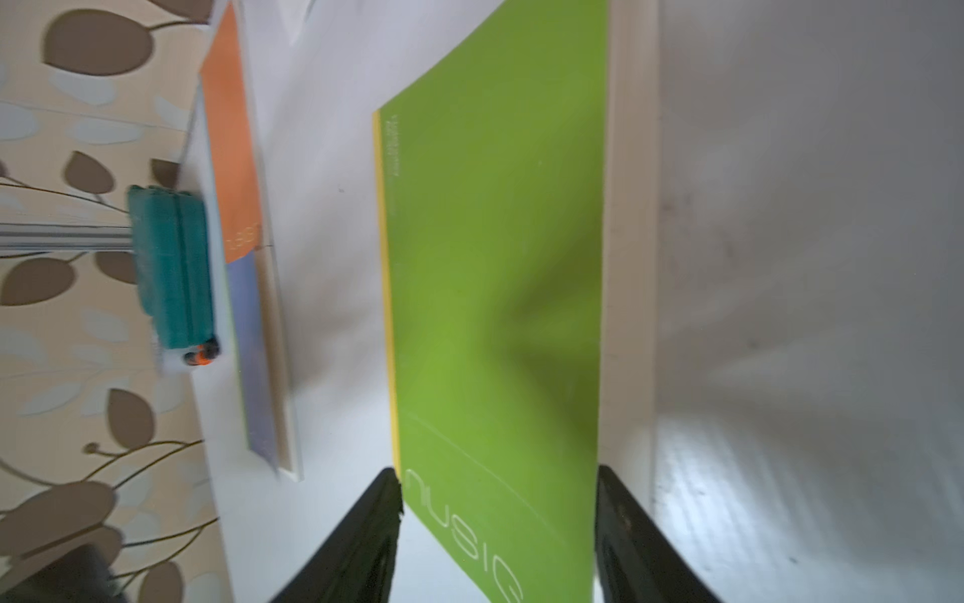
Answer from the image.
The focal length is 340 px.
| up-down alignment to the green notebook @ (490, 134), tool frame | up by 82 mm |
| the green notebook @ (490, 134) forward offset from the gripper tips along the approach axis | 86 mm |
